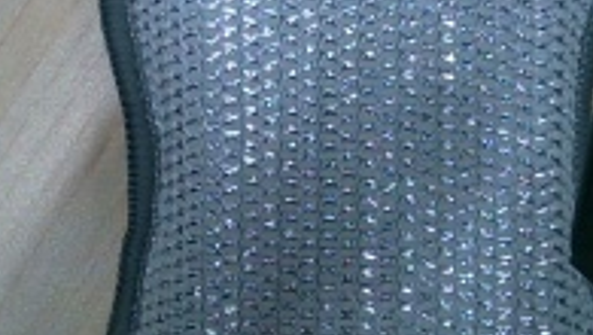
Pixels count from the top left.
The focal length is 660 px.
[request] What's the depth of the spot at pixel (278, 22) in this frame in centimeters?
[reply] 11.8
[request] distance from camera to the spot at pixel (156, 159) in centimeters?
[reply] 12.5
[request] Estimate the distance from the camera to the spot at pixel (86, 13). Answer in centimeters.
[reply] 13.2
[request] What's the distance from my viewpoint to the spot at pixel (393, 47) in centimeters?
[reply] 12.0
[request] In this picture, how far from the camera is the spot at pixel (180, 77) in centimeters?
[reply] 12.1
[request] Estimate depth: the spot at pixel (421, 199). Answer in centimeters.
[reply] 12.3
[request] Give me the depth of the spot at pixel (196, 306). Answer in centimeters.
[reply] 12.6
